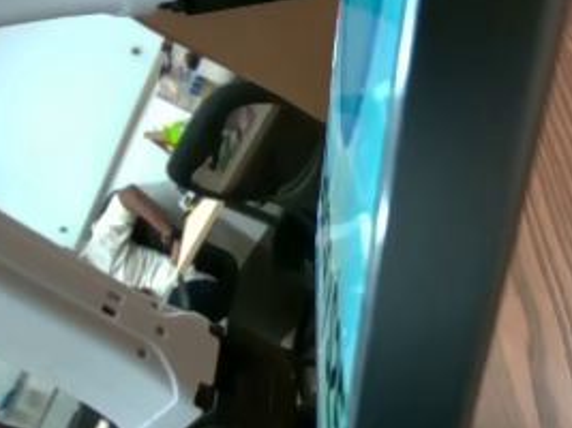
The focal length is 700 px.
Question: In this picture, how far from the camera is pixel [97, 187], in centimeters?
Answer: 230.9

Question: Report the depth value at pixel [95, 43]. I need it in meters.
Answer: 2.068

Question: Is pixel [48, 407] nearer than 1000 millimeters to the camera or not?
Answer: No

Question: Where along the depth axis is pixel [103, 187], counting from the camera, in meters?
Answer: 2.318

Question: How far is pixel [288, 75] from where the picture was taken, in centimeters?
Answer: 81.4

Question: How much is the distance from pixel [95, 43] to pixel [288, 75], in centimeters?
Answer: 140.4

